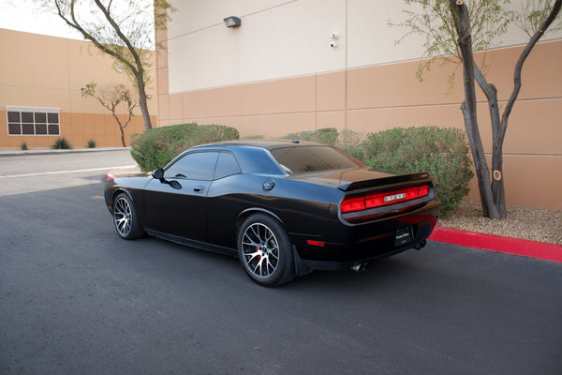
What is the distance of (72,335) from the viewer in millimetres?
3471

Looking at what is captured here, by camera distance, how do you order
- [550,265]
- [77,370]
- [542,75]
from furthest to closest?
[542,75]
[550,265]
[77,370]

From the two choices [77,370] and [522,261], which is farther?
[522,261]

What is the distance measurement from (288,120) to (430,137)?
5.78 metres

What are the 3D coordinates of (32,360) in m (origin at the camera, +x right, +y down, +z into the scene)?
(-1.73, 1.20, 3.10)

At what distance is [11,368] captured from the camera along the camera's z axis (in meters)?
2.99

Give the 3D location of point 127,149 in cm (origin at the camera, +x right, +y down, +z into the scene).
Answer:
(-1251, -310, 3644)

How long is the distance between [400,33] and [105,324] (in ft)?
28.6

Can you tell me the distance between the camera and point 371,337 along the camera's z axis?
3.41 meters

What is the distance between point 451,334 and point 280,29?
10798 millimetres

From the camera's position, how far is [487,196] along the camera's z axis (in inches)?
277

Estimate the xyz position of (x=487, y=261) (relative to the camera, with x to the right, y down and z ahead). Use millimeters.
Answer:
(2517, 896, 5438)

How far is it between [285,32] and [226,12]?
2880 millimetres

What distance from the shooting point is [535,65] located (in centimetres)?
821

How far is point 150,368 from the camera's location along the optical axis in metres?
2.98

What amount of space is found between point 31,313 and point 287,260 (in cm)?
230

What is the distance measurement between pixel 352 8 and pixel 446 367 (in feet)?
31.1

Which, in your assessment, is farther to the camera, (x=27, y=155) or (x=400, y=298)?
(x=27, y=155)

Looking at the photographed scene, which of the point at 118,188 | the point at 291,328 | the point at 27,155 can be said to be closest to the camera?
the point at 291,328

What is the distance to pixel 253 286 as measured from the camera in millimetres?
4555

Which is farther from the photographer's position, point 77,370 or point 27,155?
point 27,155

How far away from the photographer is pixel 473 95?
6.82 m

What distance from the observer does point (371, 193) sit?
417cm
